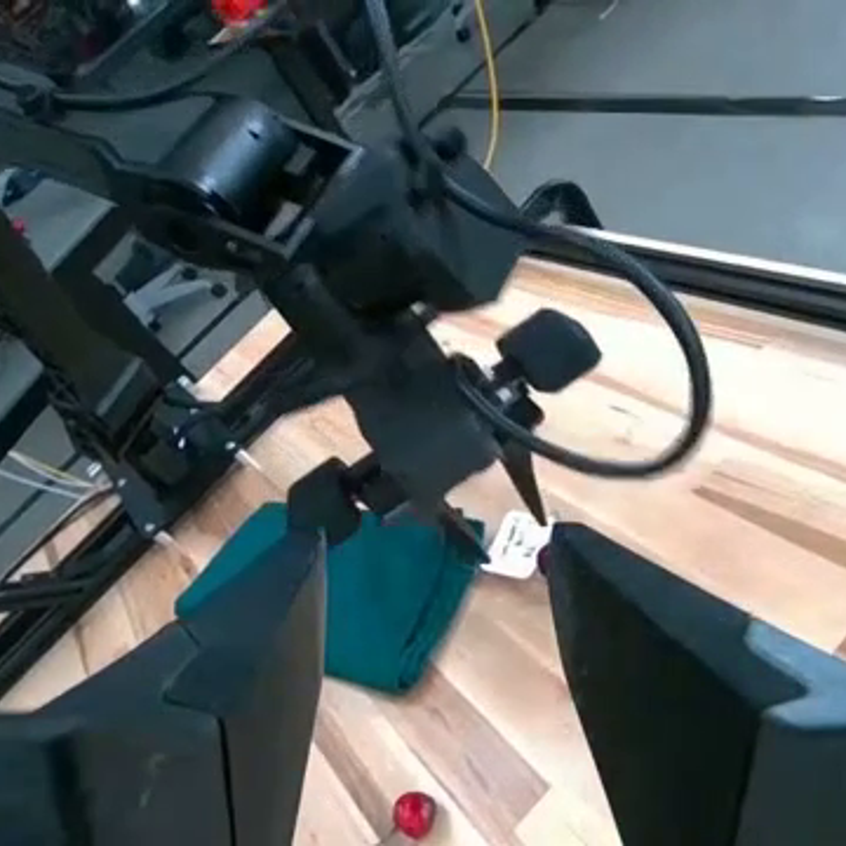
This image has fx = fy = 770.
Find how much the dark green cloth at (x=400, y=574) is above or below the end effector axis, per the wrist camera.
8.9 inches down
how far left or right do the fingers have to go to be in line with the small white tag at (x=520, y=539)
3.2 inches to the right
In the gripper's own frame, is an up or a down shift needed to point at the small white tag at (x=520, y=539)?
down
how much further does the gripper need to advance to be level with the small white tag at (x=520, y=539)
13.6 inches
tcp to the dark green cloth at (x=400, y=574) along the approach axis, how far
14.0 inches
